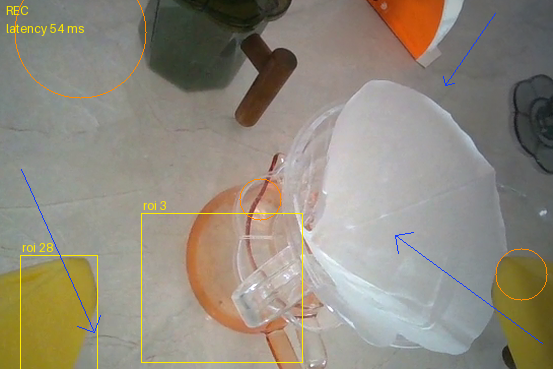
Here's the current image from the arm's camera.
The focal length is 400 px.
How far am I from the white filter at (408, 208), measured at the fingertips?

115 mm.

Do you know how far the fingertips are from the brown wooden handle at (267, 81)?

201 mm.

